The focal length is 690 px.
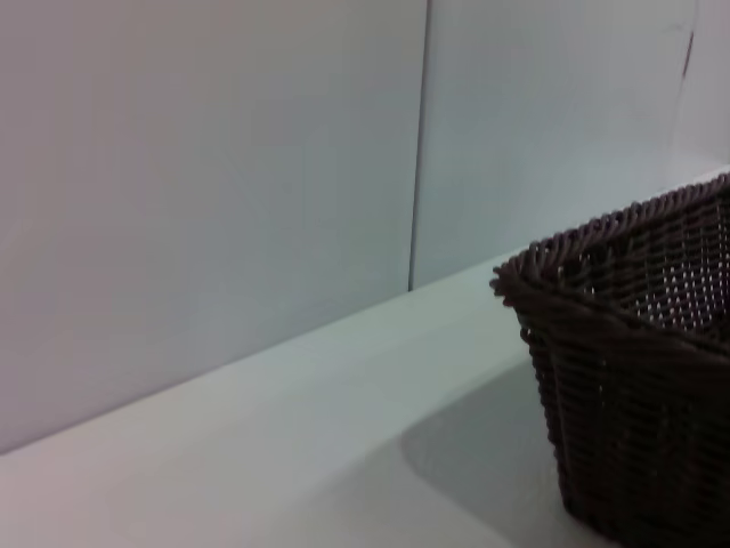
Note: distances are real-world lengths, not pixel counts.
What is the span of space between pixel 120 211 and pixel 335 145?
0.128m

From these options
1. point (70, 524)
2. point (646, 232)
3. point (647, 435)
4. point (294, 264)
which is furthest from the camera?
point (294, 264)

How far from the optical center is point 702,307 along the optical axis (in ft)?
1.242

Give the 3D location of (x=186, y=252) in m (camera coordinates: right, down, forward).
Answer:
(-0.084, -0.012, 0.341)

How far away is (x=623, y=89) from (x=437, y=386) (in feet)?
1.216

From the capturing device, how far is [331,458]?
0.309 m

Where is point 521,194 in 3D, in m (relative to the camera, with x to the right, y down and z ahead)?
(0.127, -0.064, 0.539)

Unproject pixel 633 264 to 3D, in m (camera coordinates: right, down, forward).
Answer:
(0.127, -0.006, 0.321)

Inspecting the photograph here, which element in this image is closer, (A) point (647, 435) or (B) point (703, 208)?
(A) point (647, 435)

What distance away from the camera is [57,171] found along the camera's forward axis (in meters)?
0.285

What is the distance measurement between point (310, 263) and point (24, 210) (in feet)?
0.532

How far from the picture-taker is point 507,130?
0.498 meters

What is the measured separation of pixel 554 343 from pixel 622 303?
3.84 inches

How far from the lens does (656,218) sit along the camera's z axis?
32.9cm

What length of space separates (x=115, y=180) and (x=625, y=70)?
0.459 meters

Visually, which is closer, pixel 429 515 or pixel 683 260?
pixel 429 515

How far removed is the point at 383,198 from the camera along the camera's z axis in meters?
0.429

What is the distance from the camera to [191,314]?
355mm

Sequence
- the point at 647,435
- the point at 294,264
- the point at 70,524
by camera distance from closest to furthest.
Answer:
the point at 647,435 < the point at 70,524 < the point at 294,264

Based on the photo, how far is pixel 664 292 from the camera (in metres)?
0.347

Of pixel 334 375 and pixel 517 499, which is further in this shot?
pixel 334 375

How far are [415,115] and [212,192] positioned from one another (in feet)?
0.484

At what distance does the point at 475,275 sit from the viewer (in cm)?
50.8
